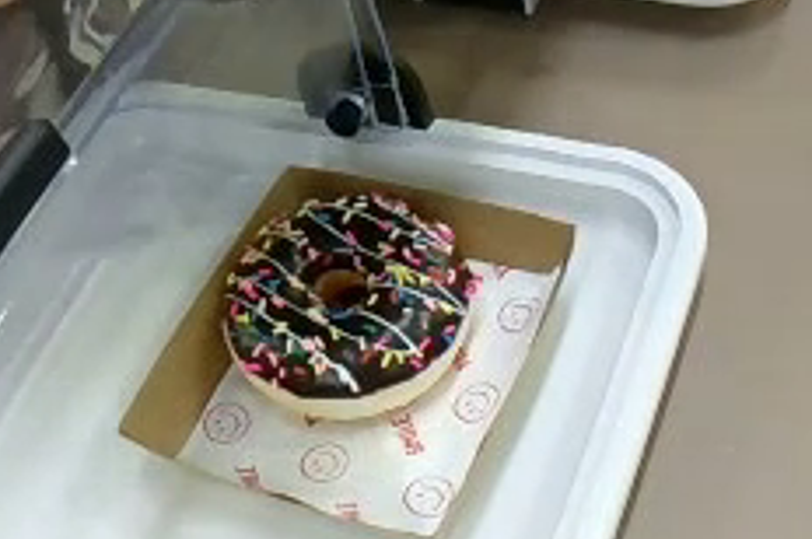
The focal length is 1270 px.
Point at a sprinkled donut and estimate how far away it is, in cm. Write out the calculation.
Position in the image: (348, 295)
Endpoints: (290, 404), (405, 204)
Span in the image = sqrt((405 - 290)^2 + (404 - 204)^2) = 231 px
Actual span: about 9.1 cm
Depth = focal length * actual span / span in the image = 1270 * 9.1 / 231 = 50.0 cm
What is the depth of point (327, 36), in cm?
51.3
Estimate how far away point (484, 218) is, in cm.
49.5
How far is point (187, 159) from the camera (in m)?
0.570
